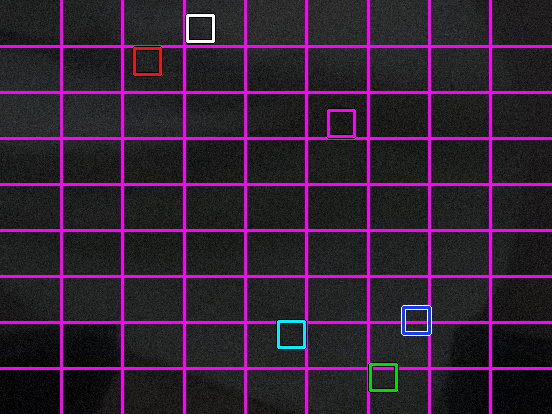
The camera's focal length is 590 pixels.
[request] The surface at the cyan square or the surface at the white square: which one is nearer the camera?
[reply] the surface at the white square
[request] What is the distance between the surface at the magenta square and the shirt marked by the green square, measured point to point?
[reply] approx. 0.053 m
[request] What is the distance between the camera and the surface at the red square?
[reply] approx. 0.109 m
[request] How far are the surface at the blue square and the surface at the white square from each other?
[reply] approx. 0.070 m
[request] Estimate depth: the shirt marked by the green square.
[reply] approx. 0.116 m
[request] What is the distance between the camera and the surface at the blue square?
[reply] approx. 0.114 m
